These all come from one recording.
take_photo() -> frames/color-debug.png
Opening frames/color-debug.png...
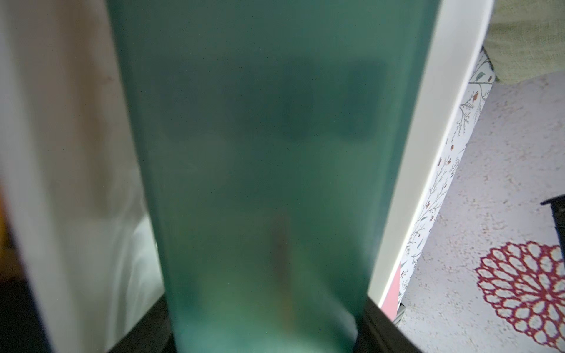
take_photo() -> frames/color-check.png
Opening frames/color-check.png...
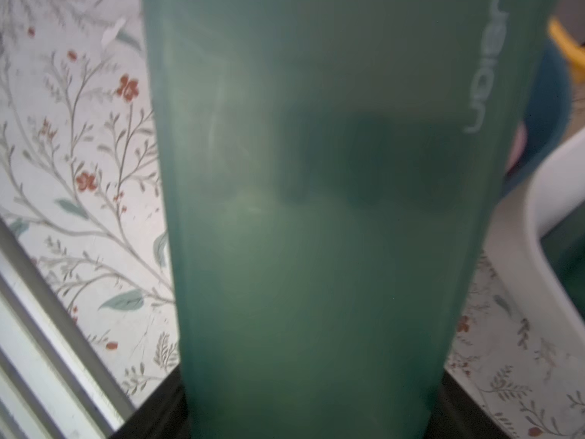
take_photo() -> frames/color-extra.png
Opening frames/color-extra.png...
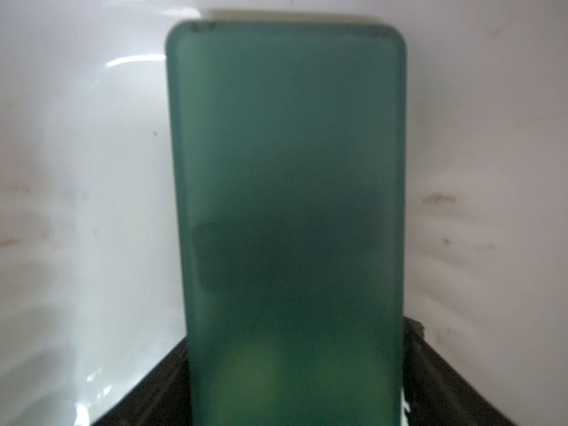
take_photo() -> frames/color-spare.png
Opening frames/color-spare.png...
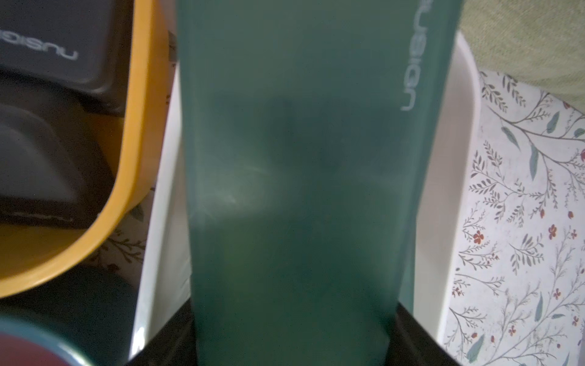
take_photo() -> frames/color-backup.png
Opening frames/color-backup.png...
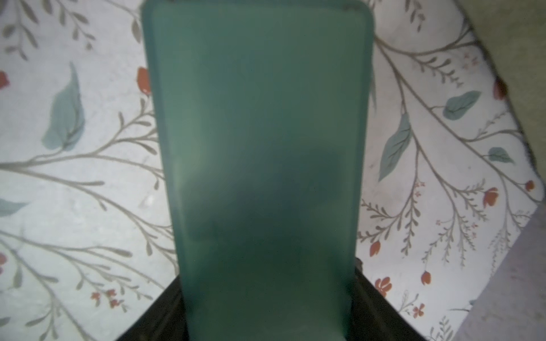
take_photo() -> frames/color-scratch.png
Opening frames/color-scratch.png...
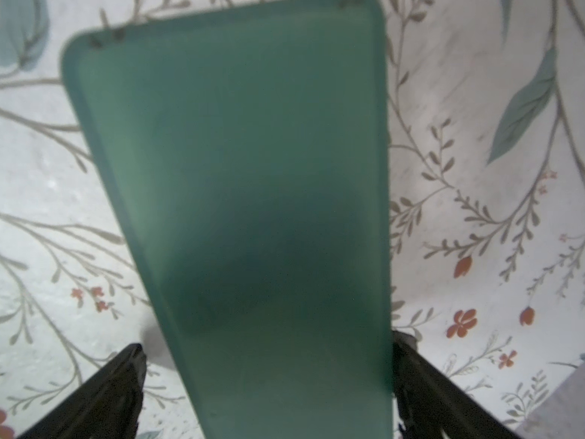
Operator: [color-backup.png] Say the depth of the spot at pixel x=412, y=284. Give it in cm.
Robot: Looks like 14.1cm.
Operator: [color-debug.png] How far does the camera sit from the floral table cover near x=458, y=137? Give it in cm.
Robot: 27.3cm, roughly.
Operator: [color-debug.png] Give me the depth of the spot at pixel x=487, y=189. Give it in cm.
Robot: Approximately 37.6cm.
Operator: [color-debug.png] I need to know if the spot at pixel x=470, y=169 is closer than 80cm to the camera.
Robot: yep
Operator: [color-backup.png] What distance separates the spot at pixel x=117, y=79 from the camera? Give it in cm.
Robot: I'd say 7.9cm.
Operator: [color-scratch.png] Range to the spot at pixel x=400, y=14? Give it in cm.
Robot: That's 8.2cm.
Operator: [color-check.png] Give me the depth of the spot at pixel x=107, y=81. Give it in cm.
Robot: That's 21.6cm.
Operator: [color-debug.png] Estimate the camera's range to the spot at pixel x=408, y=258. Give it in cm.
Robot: About 39.5cm.
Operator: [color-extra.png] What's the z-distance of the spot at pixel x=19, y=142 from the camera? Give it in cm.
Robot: 7.5cm.
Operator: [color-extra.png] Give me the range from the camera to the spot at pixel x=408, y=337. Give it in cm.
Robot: It's roughly 8.3cm from the lens.
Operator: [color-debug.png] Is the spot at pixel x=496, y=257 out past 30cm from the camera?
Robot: yep
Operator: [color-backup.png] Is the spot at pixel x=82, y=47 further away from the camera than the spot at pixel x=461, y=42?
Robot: nope
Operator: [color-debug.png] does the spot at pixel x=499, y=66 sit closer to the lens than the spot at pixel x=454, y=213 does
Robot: yep
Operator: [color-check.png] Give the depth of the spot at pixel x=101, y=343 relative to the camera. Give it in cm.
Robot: 20.9cm or so.
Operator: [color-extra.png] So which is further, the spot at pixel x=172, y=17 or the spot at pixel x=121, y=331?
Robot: the spot at pixel x=121, y=331
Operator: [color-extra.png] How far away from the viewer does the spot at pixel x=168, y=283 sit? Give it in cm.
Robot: 9.8cm.
